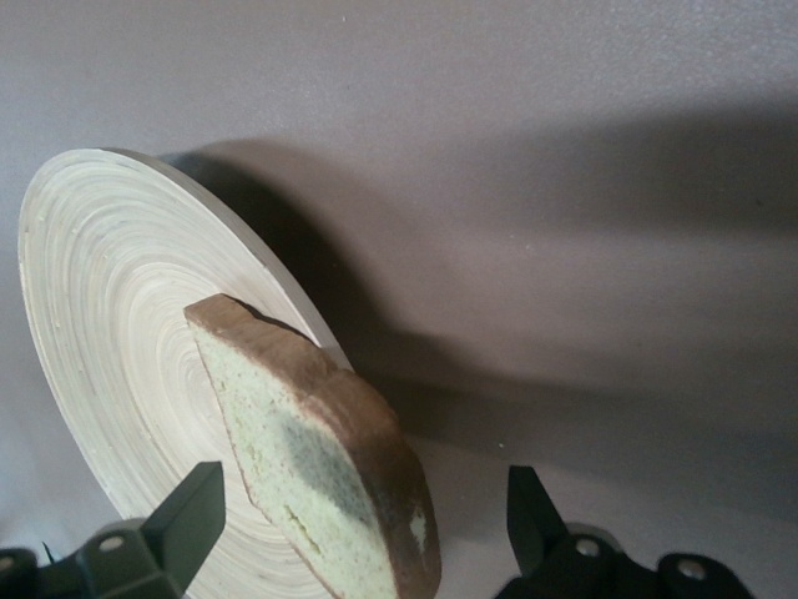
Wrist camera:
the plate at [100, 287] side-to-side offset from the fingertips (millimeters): left by 173
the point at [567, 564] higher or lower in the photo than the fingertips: lower
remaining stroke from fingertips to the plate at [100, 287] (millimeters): 139
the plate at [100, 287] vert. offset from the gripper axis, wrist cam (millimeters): up by 53
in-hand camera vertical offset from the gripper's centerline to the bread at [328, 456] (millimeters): up by 14
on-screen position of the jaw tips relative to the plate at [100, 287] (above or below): below
